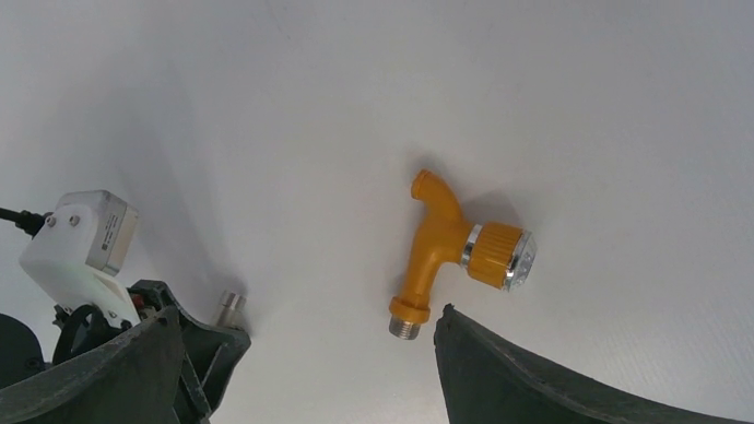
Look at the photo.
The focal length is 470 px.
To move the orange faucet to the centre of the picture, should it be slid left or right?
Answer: Left
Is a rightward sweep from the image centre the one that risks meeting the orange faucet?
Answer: Yes
